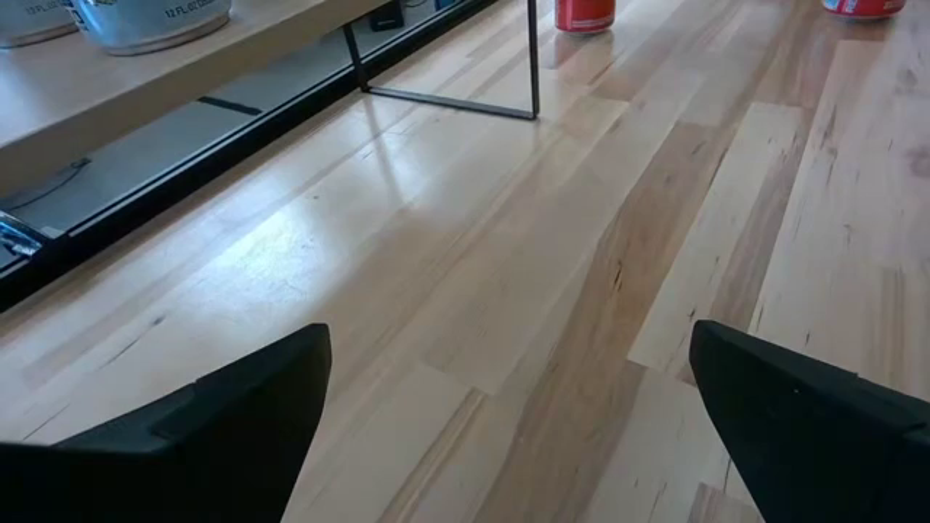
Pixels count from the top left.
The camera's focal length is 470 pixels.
I'm aiming for the can at [134, 26]: left or right from here? Answer in JSON.

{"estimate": "left"}

How far should I advance the hand so its fingertips are level with the can at [134, 26]? Use centimeters. Answer in JSON.

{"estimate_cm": 9.3}

